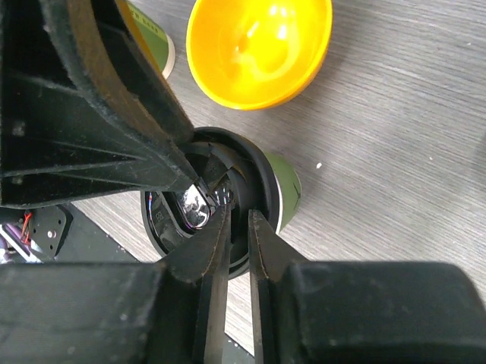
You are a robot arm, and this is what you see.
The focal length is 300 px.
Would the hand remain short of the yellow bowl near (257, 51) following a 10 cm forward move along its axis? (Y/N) Y.
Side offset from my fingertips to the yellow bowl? Right: 1.3 cm.
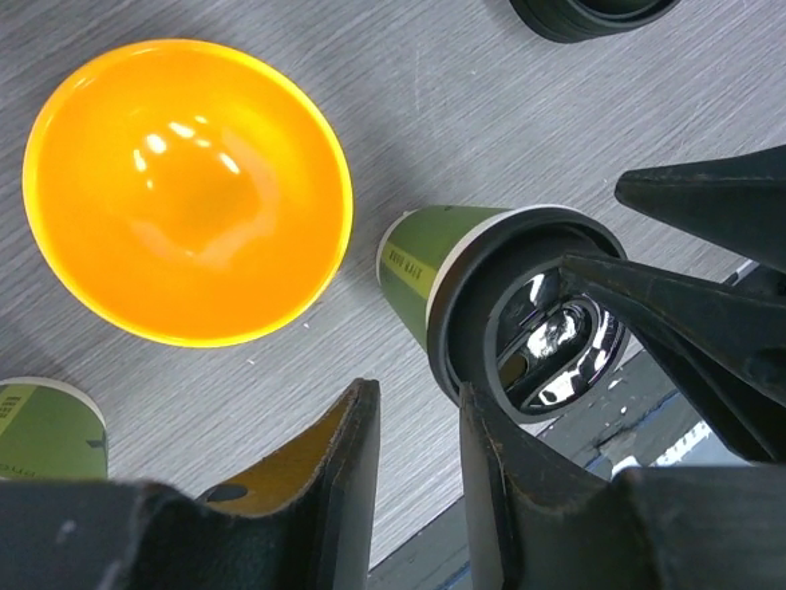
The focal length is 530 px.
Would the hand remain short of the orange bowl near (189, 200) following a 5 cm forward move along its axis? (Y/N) Y.
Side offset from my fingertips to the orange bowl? Left: 9.9 cm.
